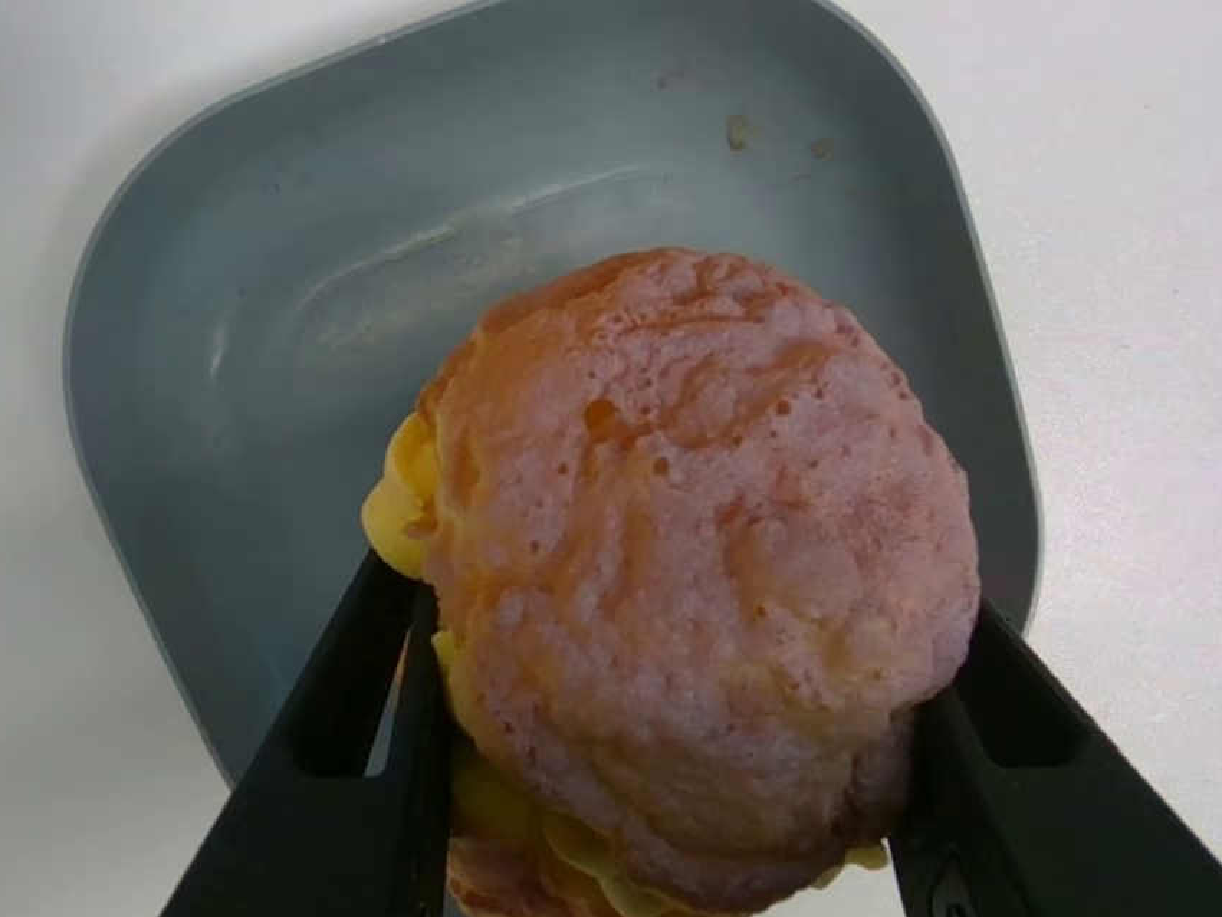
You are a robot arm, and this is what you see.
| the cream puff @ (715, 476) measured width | 6 cm |
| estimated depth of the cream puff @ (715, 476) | 9 cm |
